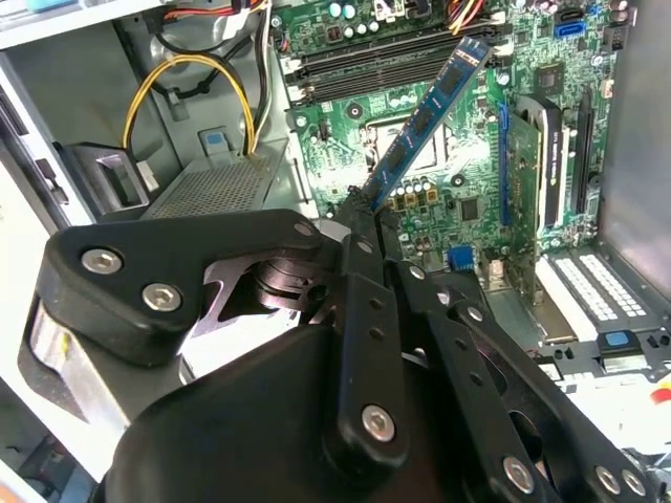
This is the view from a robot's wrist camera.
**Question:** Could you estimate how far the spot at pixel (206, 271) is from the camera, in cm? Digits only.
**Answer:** 8.6

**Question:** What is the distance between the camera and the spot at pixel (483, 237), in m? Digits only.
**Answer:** 0.381

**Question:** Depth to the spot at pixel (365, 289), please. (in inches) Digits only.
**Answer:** 3.8

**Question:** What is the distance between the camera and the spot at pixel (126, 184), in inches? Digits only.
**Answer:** 8.5

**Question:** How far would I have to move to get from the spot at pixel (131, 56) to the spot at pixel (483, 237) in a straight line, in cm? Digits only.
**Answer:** 32.6

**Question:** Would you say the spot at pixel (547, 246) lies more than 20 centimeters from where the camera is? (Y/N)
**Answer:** Y

